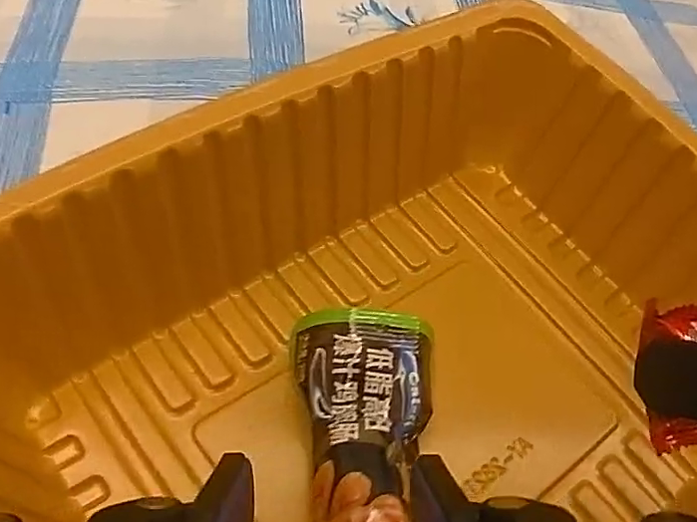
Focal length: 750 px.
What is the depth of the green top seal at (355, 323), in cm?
24.2
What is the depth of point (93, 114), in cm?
30.2
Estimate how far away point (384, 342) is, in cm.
23.0
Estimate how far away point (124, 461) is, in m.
0.218
